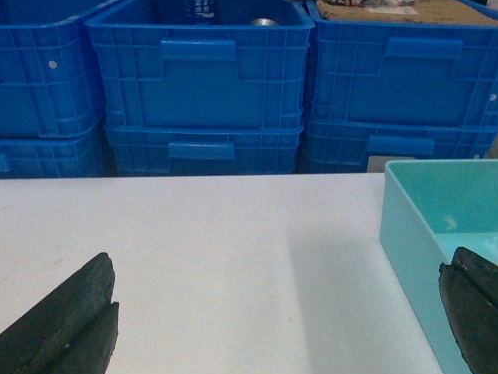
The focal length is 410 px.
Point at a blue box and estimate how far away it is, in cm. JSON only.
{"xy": [232, 74], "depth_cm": 57.2}
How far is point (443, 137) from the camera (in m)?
0.645
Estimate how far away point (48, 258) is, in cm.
45.0
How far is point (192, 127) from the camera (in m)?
0.619
